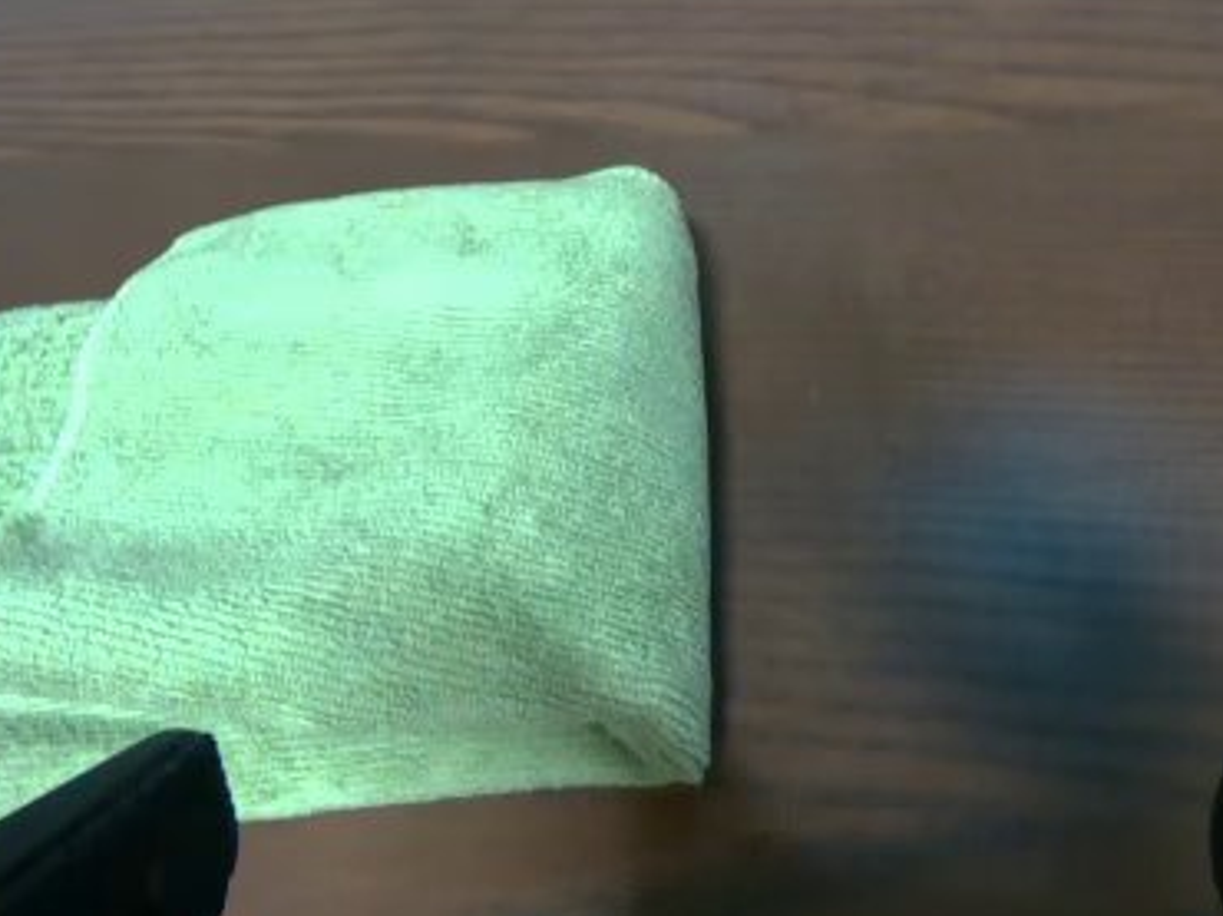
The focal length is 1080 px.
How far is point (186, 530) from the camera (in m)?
0.20
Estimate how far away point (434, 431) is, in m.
0.20
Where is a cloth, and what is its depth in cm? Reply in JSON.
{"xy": [322, 494], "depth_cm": 19.7}
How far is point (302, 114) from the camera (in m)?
0.33
